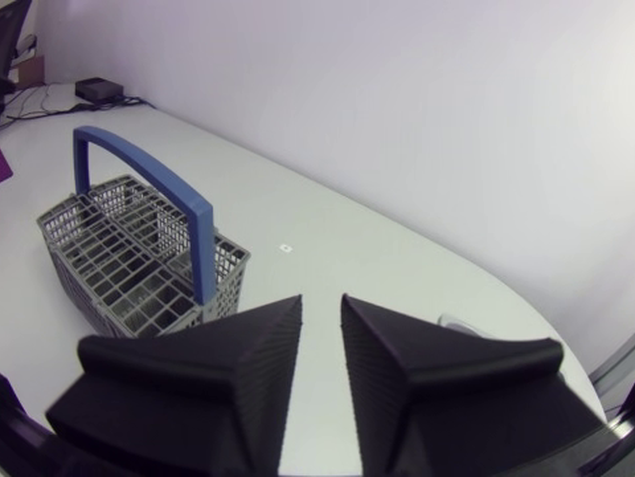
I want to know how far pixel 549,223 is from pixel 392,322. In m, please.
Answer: 0.696 meters
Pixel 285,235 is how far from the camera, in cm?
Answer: 53.3 centimeters
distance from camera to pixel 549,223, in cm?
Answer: 53.8 centimeters
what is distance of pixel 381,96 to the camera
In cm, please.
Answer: 58.5 centimeters
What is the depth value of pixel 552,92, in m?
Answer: 0.417 meters
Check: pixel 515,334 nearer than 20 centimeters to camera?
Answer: no
